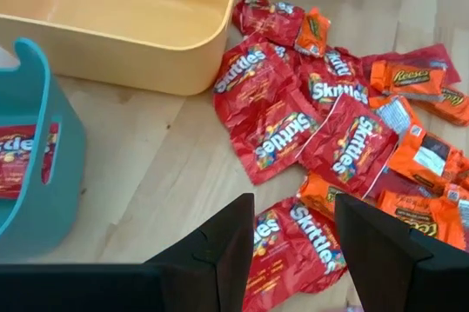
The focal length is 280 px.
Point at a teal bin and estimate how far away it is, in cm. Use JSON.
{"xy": [33, 219], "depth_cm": 15.6}
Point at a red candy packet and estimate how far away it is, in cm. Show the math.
Pixel: (346, 151)
Edge pixels: (320, 127), (383, 167)
Size in the image = sqrt((383 - 320)^2 + (167 - 127)^2) = 75 px
Real size ≈ 6.8 cm
Distance from the camera = focal length * real size / size in the image = 280 * 6.8 / 75 = 25.4 cm
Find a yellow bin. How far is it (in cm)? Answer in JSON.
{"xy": [145, 43], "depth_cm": 18.9}
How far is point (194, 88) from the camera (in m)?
0.25
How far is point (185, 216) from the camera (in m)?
0.23
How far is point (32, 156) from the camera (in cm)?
15.1
